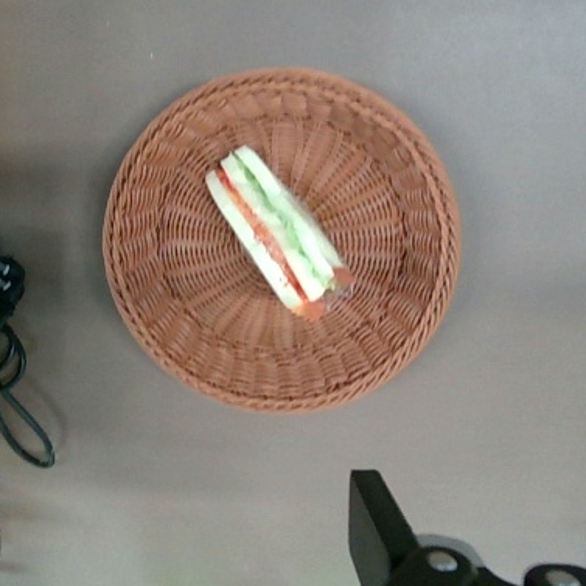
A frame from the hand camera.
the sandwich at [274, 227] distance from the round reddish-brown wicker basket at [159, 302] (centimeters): 15.1
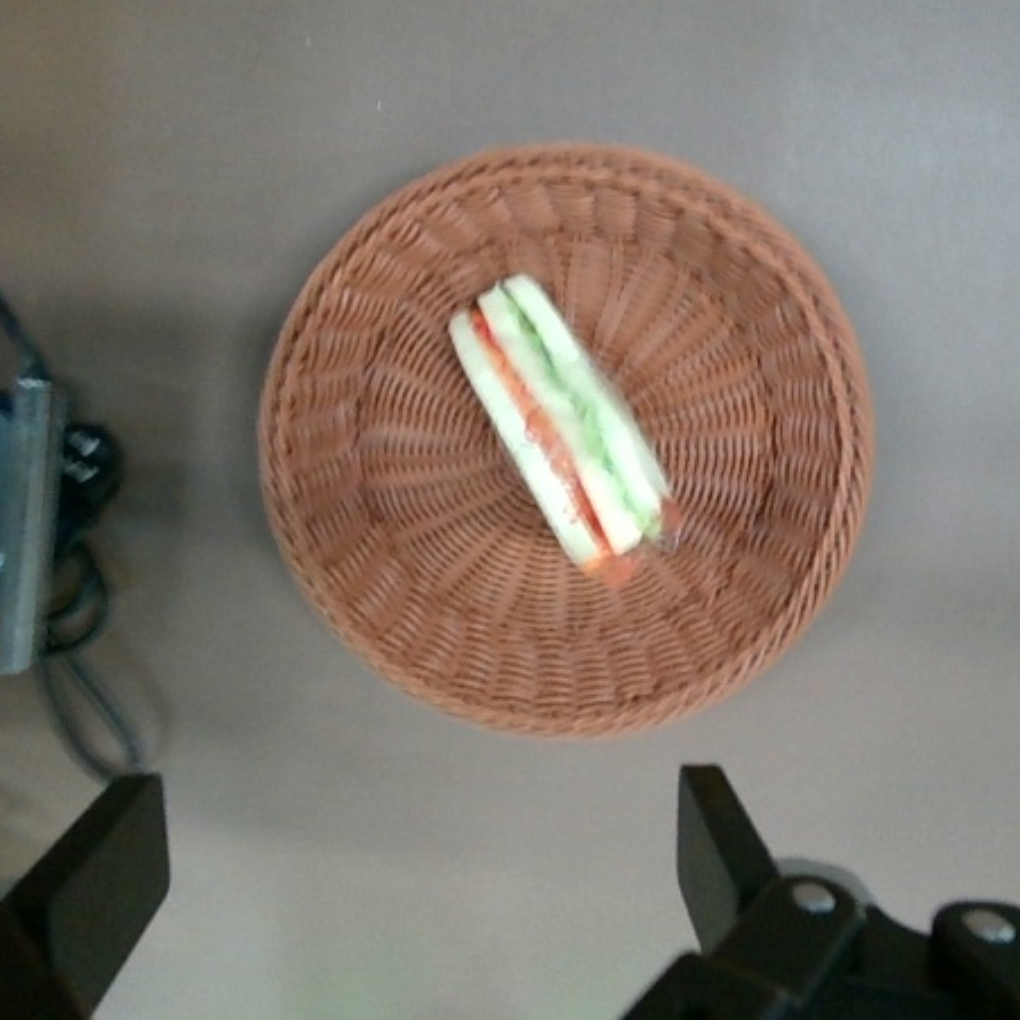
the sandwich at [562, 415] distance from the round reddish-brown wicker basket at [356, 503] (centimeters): 14.9
